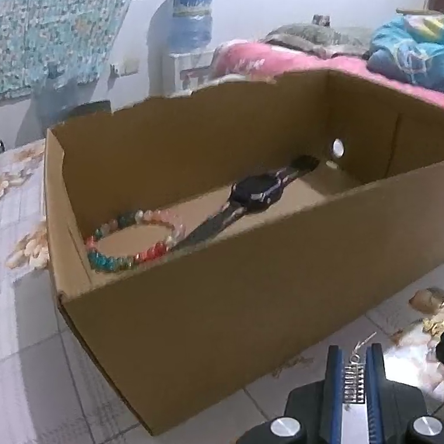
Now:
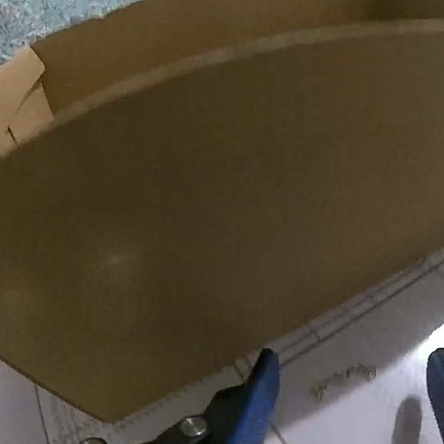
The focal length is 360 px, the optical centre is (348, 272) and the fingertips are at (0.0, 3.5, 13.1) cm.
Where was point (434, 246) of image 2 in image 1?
[373, 305]
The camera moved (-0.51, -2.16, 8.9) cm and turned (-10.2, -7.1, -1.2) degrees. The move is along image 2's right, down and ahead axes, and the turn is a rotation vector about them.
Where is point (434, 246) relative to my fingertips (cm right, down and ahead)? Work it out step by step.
Same point in image 1: (373, 305)
Lens distortion: too large to triangulate
Depth by eye: about 16.8 cm
Right of the camera = (x - centre x) * depth / focal length = (434 - 348) * 16.8 / 360 = 4.0 cm
Down from the camera = (y - centre y) * depth / focal length = (246 - 272) * 16.8 / 360 = -1.2 cm
From the fingertips = (right, down, depth) - fingertips = (4.0, -1.2, 16.8) - (0.0, 3.5, 13.1) = (4.0, -4.7, 3.7) cm
Between the fingers? no
